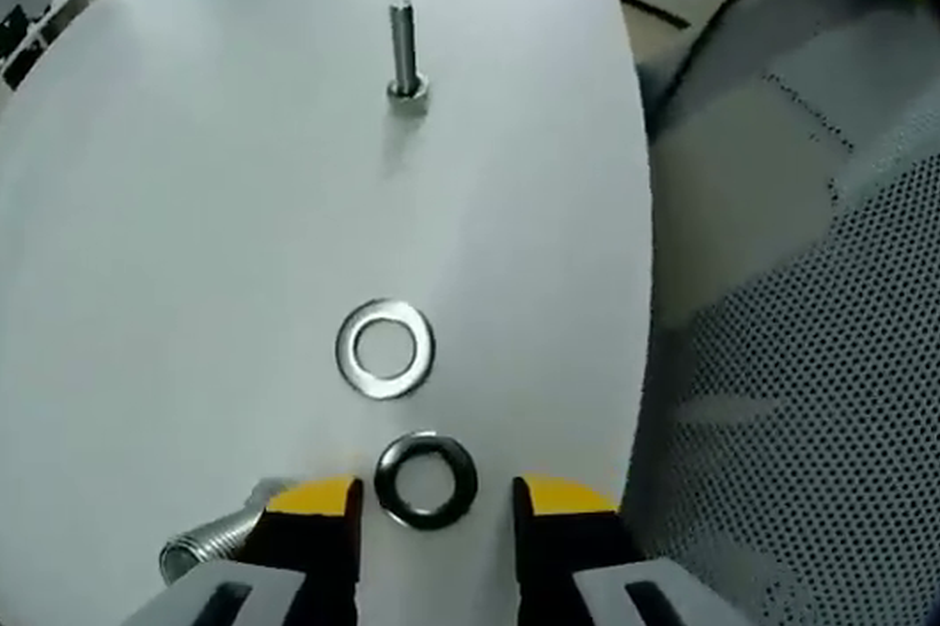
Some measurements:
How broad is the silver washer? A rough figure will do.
38 mm
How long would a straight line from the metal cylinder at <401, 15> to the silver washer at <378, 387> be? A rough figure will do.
148 mm
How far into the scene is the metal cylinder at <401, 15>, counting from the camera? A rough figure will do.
114 mm
